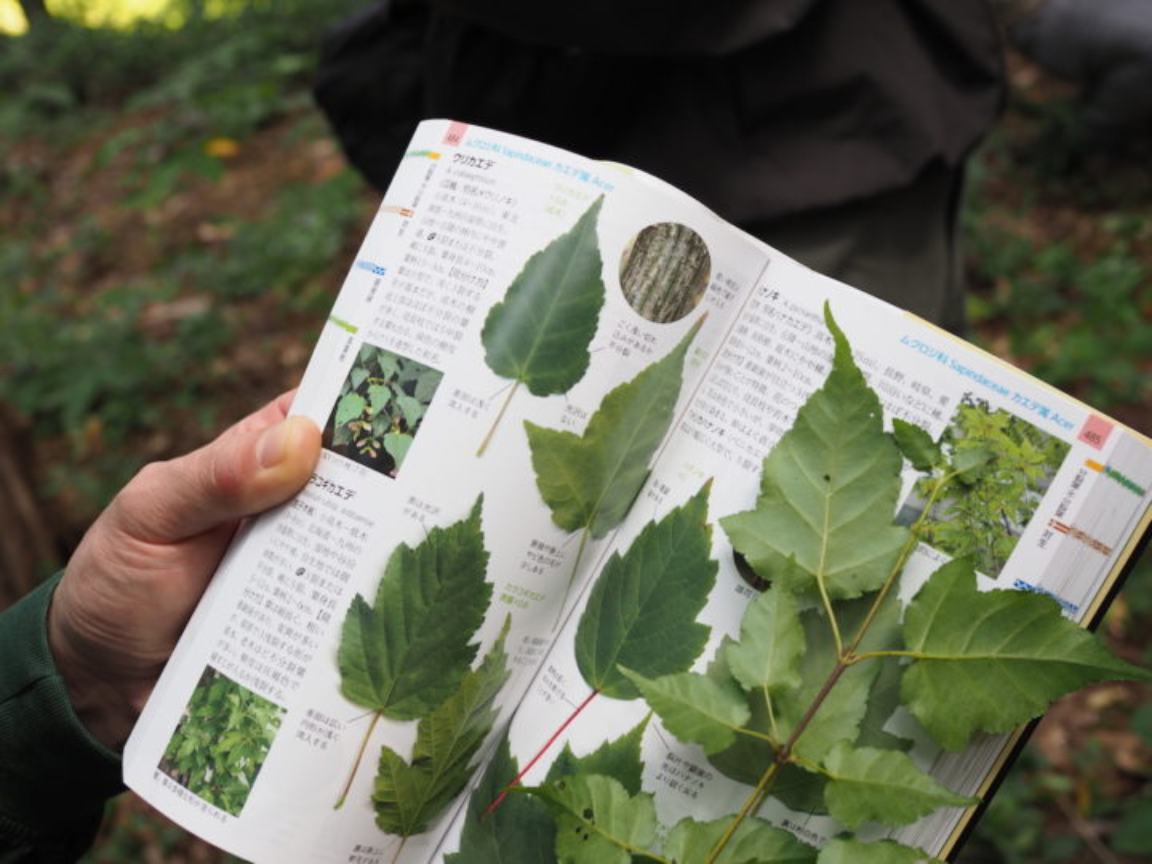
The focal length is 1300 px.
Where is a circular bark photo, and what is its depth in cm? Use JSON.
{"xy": [664, 271], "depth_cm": 35.5}
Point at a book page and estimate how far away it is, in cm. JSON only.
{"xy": [426, 480], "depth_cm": 34.8}
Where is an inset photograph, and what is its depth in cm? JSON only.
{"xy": [989, 492], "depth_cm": 34.9}
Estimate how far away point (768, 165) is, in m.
0.49
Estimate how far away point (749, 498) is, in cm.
35.7
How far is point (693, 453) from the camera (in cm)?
36.6
